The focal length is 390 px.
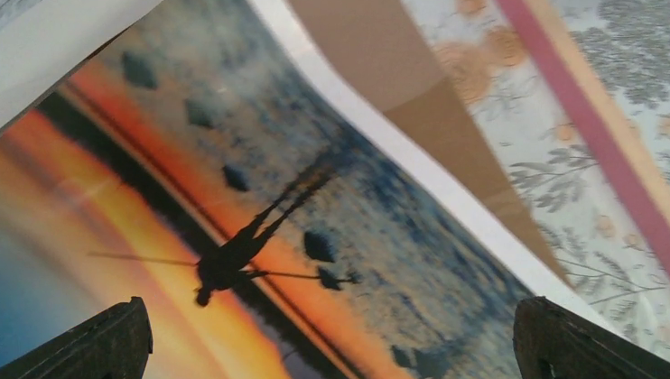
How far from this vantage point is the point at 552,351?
0.081 metres

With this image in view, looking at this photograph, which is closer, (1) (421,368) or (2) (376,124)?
(1) (421,368)

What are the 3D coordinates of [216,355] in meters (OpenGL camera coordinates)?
(-0.060, -0.083, -0.196)

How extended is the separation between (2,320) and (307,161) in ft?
0.563

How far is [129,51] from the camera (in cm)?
18.2

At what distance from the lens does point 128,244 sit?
20.0 centimetres

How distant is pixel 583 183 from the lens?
9.77 inches

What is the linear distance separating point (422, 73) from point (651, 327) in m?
0.201

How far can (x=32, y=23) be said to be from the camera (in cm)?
22.4

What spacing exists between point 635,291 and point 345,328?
0.579 ft

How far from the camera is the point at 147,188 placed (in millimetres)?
204

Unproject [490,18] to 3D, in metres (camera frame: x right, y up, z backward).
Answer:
(0.106, 0.116, -0.265)

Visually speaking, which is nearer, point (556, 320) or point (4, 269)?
point (556, 320)

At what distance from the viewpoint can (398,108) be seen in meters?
0.238

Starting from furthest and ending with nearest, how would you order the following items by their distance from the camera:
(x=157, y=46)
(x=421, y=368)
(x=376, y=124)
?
(x=376, y=124), (x=421, y=368), (x=157, y=46)

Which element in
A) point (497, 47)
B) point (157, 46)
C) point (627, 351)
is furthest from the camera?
point (497, 47)

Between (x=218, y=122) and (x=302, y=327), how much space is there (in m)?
0.119

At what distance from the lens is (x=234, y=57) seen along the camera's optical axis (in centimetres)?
20.6

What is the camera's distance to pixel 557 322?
79 millimetres

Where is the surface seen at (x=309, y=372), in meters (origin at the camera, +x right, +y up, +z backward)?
(-0.013, -0.093, -0.200)

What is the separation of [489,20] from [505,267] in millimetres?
165

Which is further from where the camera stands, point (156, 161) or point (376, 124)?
point (376, 124)
